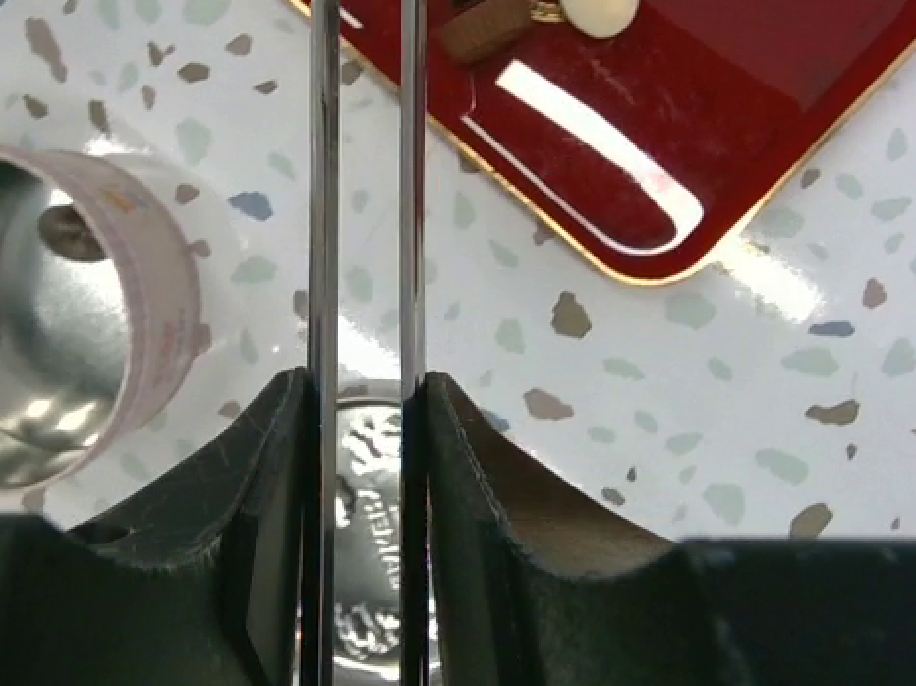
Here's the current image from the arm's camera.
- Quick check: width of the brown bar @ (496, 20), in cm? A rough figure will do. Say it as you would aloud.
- two centimetres
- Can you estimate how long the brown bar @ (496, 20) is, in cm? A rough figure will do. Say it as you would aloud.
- three centimetres
